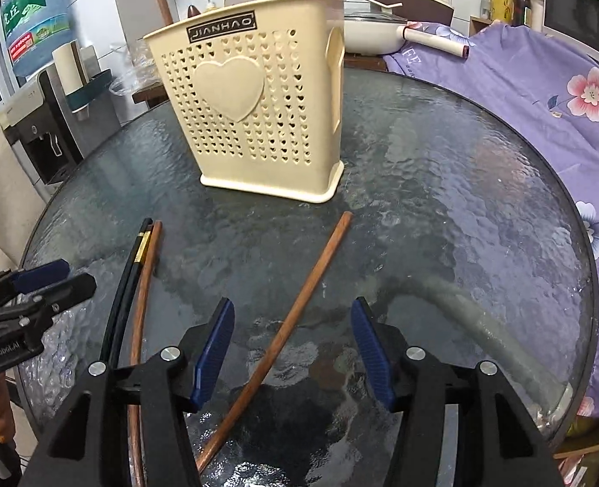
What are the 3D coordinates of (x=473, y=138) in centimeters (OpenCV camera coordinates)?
(23.6, -13.8, 27.6)

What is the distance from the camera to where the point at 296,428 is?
4.47 inches

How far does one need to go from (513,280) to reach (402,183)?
132mm

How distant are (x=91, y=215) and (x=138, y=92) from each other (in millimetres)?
673

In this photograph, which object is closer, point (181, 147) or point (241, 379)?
point (241, 379)

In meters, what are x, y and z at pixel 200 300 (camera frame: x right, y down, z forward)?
(-0.067, 0.039, 0.167)

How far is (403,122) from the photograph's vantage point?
304 mm

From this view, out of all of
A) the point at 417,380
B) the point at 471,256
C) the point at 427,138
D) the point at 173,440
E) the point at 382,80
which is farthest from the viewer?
the point at 382,80

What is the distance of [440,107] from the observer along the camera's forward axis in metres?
0.34

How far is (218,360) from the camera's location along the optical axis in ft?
0.29

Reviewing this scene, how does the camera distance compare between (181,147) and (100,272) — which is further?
(181,147)

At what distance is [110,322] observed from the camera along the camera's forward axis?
15.2cm

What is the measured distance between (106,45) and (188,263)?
963mm

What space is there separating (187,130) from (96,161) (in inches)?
11.82

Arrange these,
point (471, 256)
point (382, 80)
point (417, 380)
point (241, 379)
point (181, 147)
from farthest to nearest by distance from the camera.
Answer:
point (382, 80) → point (181, 147) → point (471, 256) → point (241, 379) → point (417, 380)

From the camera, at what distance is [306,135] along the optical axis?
172 mm

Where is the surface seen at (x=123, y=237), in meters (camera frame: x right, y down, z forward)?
(-0.171, -0.005, 0.213)

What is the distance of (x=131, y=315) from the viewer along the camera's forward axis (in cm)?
16.0

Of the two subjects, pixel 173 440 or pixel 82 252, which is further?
pixel 82 252

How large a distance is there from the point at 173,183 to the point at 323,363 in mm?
235

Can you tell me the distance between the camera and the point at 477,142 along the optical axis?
0.27 m

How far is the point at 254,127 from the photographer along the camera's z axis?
17.6cm

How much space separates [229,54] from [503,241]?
0.823 ft
